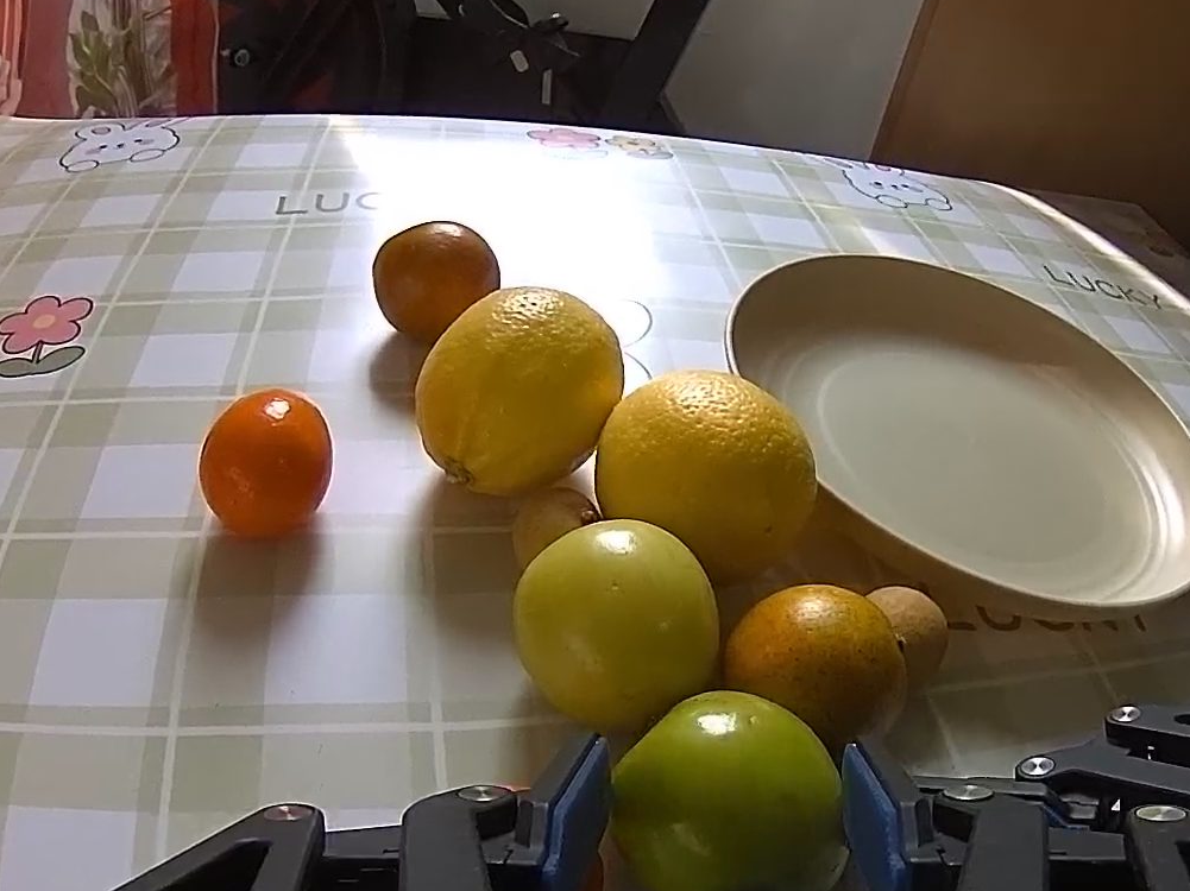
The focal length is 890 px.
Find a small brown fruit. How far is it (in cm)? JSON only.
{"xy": [913, 629], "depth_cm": 21.8}
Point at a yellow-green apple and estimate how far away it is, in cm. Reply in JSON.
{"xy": [616, 623], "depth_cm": 18.3}
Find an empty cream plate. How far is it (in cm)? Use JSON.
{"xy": [978, 433], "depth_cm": 32.1}
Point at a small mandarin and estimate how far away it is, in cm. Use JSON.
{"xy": [265, 462], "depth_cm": 20.1}
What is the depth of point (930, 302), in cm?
36.4
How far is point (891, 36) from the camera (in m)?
1.167
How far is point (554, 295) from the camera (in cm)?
23.2
